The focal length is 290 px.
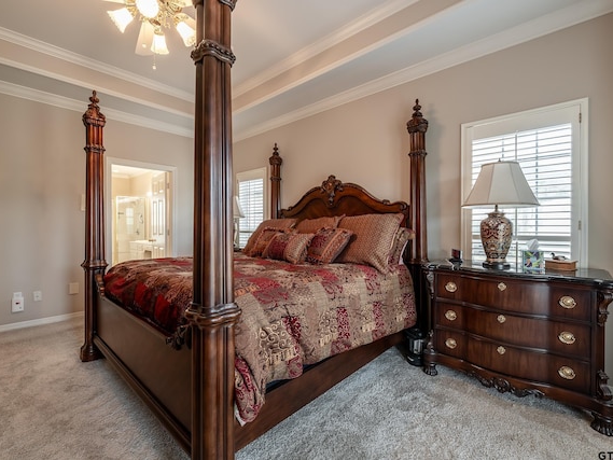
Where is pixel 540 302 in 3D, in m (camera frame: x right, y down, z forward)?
(1.47, 0.45, 1.88)

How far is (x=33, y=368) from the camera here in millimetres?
2262

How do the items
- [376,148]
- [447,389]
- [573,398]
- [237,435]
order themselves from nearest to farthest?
[237,435] → [573,398] → [447,389] → [376,148]

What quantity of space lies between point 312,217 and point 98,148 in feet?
7.57

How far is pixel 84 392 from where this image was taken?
1.95 m

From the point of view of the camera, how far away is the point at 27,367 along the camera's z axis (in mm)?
2274

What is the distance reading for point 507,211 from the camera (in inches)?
96.2

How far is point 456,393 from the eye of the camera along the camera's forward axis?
204 centimetres

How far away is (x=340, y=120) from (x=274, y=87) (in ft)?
3.02

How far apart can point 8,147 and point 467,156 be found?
190 inches

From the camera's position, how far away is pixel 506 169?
2.06 m

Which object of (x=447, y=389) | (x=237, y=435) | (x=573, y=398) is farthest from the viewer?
(x=447, y=389)

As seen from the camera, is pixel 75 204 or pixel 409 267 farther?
pixel 75 204

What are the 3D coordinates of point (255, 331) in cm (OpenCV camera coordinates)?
(-24, 47, 134)

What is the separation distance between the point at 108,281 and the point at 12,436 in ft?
3.51

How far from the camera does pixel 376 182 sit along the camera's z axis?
325cm

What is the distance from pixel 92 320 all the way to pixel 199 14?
8.28ft

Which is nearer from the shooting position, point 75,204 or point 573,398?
point 573,398

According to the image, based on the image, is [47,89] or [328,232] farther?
[47,89]

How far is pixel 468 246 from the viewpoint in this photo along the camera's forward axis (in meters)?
2.64

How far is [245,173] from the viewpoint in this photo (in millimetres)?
4809

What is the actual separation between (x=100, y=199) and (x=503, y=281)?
3.19 meters

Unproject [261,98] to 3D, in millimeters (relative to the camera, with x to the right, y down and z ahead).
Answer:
(-580, -1673, 3688)
